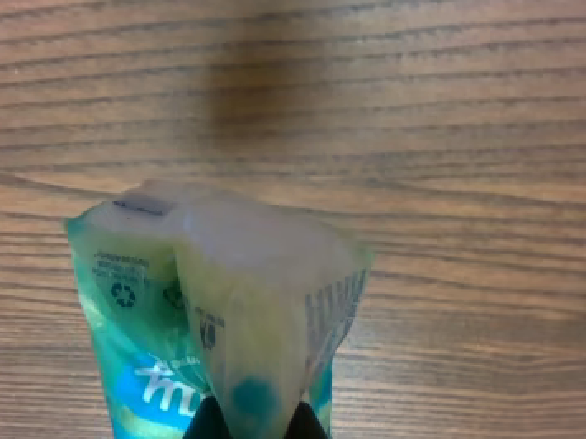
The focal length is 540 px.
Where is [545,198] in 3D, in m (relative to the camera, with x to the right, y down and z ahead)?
(0.090, -0.007, 0.194)

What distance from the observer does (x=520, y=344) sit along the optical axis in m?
0.216

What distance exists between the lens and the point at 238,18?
0.560 ft

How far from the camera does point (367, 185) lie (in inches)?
7.53

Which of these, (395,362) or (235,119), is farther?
(395,362)

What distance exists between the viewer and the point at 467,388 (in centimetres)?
22.4

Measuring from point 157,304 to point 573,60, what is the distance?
15.6cm

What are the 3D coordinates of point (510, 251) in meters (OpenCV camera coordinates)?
(0.081, 0.012, 0.202)

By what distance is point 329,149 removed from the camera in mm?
186

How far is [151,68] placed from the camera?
175mm

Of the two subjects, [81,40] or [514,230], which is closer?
[81,40]

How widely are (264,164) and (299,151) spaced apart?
1.3 cm

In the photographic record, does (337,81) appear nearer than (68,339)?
Yes

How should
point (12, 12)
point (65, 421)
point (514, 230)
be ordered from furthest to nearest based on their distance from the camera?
1. point (65, 421)
2. point (514, 230)
3. point (12, 12)

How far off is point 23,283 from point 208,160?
0.290 feet

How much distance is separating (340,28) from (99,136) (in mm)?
88

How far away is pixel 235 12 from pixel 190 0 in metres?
0.014

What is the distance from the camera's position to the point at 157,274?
96mm

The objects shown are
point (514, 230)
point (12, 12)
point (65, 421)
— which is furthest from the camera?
point (65, 421)

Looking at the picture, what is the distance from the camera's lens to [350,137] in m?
0.185

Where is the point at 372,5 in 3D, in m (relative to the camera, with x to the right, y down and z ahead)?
(0.025, -0.067, 0.170)

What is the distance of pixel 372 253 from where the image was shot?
0.658ft

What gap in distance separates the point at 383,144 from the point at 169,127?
0.074m
